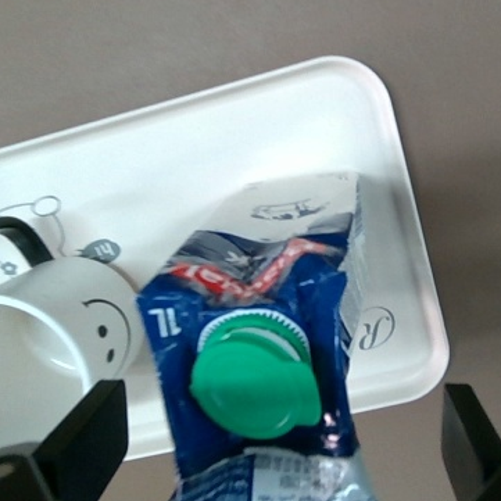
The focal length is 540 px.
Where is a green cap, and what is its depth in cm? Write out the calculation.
Pixel: (253, 383)
Edges: (237, 312), (264, 439)
Size in pixels = √((264 - 237)² + (439 - 312)²) = 130 px
Real size ≈ 3.3 cm
Depth = focal length × real size / size in pixels = 540 × 3.3 / 130 = 13.7 cm
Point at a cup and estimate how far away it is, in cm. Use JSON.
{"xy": [9, 355], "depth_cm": 33.0}
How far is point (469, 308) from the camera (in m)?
0.342
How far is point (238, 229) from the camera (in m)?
0.210
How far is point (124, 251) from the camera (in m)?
0.347
